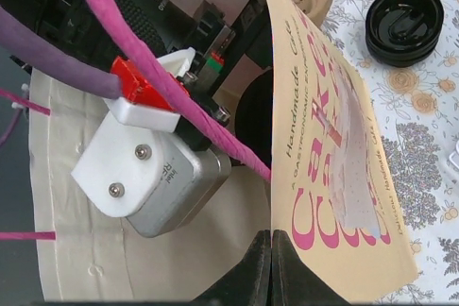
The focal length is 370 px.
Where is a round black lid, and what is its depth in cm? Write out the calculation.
Location: (404, 19)
Edges: (367, 15), (438, 35)
Apparent span = sqrt((438 - 367)^2 + (35 - 15)^2) = 74 px
Physical span: about 8.8 cm
Depth = focal length * physical span / apparent span = 370 * 8.8 / 74 = 44.0 cm
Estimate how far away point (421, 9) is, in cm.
45.0
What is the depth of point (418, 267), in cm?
40.2
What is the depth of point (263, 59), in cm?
17.4
